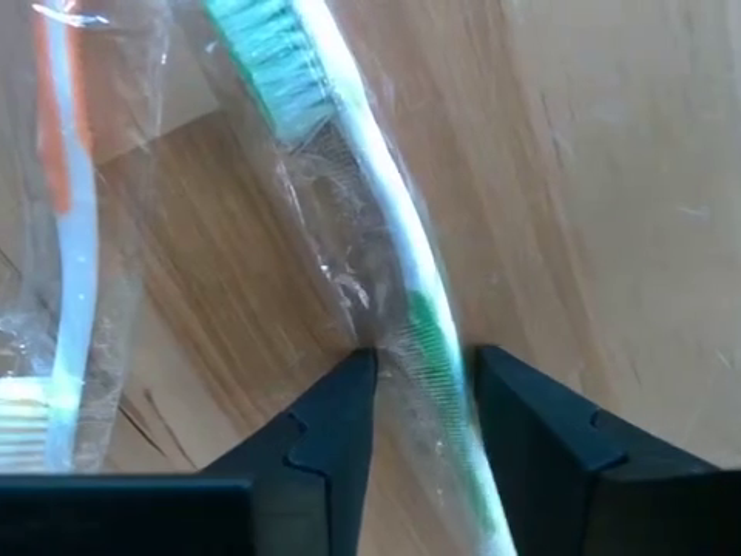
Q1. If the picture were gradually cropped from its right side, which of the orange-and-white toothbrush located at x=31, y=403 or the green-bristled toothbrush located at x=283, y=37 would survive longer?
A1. the orange-and-white toothbrush

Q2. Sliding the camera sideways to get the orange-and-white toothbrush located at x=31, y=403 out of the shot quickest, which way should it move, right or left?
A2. right

